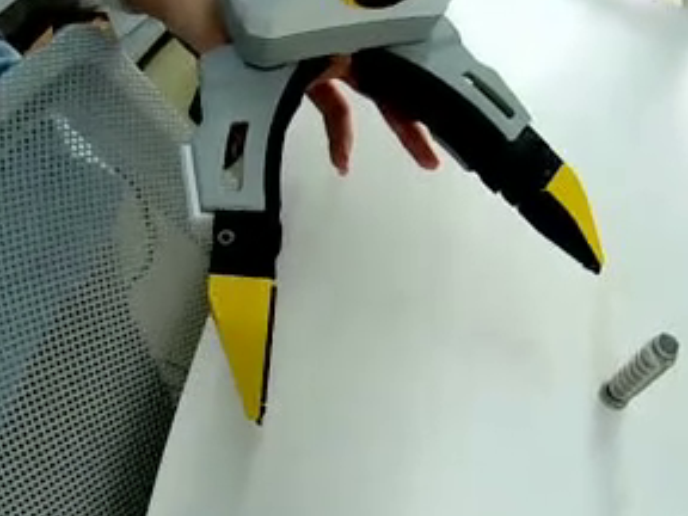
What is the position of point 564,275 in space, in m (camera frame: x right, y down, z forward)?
(0.124, 0.005, 0.269)

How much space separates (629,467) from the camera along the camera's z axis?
20.2cm

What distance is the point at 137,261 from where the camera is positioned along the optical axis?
268mm

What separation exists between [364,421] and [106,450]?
139mm

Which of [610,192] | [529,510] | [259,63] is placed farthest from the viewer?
[610,192]

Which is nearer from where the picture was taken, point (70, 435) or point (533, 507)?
point (533, 507)

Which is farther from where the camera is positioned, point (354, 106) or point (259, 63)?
point (354, 106)

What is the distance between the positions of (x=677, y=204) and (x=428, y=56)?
0.751ft

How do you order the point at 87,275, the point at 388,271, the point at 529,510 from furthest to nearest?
the point at 388,271
the point at 87,275
the point at 529,510

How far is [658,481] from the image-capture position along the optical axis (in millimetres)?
196

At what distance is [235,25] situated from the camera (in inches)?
6.33

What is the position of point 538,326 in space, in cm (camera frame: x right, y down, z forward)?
(10.2, 3.2, 25.0)

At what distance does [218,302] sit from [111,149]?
0.488 ft

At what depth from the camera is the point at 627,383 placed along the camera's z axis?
0.673 feet

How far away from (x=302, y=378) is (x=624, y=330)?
6.95 inches

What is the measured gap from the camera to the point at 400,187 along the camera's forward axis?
0.312 meters

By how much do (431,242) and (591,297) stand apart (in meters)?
0.096

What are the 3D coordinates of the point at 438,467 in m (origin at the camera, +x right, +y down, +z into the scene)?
(0.043, 0.092, 0.209)

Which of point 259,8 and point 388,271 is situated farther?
point 388,271

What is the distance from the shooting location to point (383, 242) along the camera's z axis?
28.6cm

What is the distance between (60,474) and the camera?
20.8 centimetres

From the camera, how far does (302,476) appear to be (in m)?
0.209

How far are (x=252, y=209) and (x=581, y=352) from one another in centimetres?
18.2
